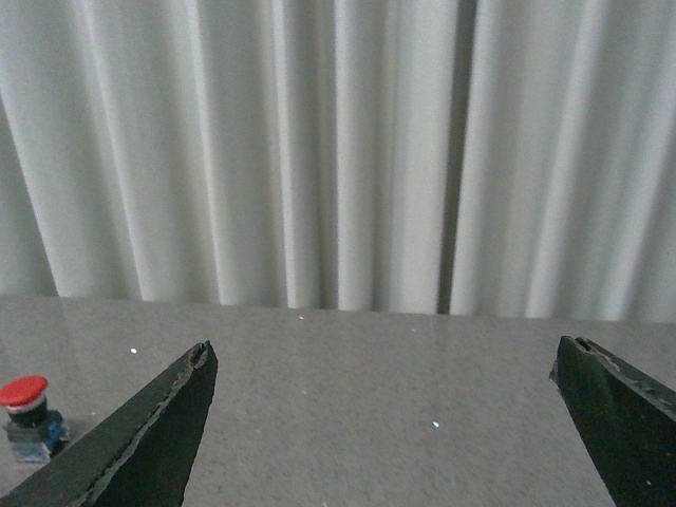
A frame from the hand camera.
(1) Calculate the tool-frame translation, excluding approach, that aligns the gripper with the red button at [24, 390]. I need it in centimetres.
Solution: Left by 29.1 cm / down by 22.1 cm
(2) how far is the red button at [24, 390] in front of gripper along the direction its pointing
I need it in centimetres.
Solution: 18.9 cm
